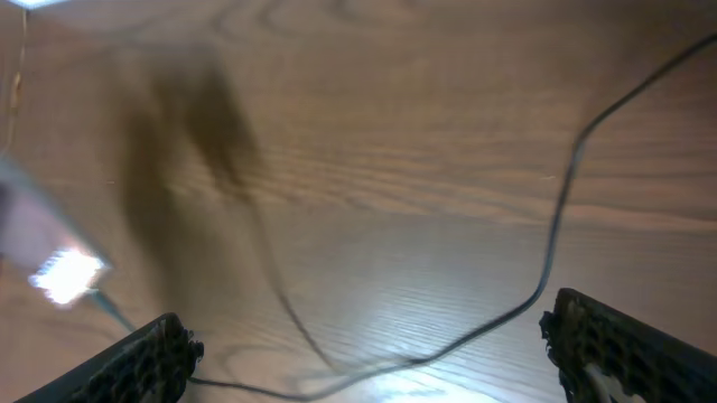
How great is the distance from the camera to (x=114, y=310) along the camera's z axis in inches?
22.67

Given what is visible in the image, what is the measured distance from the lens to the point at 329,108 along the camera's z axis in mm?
443

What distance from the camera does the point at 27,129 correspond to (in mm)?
712

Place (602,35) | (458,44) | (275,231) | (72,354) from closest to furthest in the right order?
(602,35)
(458,44)
(275,231)
(72,354)

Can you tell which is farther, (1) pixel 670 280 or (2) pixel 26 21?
(2) pixel 26 21

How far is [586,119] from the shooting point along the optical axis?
1.094 ft

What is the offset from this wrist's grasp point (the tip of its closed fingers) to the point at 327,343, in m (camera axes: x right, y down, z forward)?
(-0.032, 0.133, 0.329)

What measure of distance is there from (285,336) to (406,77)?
339 millimetres

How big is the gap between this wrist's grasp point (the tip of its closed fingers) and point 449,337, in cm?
31.0

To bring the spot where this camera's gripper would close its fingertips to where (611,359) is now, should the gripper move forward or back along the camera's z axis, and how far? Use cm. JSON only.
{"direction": "back", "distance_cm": 2.2}

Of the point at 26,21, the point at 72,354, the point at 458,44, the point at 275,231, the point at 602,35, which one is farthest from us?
the point at 26,21

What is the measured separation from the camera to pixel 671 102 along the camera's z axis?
0.31 m

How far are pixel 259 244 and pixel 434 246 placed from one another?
8.88 inches

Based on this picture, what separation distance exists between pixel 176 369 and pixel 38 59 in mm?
908

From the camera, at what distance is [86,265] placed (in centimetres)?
30.9

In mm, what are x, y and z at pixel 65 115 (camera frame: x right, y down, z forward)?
(-533, -155, 663)

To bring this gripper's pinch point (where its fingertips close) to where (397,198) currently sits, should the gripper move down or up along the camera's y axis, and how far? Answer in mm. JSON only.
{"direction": "up", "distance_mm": 36}

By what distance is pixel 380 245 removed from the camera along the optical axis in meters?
0.41

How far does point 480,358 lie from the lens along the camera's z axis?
35.7cm

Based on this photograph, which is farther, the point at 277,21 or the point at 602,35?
the point at 277,21

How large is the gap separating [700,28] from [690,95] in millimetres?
57

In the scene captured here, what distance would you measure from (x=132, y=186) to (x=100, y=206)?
8.6cm

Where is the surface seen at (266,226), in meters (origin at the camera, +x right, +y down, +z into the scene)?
(-0.115, 0.035, 0.469)

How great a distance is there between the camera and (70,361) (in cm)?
61.3

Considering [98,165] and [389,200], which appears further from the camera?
[98,165]

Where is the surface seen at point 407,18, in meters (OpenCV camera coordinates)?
(0.059, -0.205, 0.410)

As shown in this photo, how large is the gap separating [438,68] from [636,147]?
19.9 centimetres
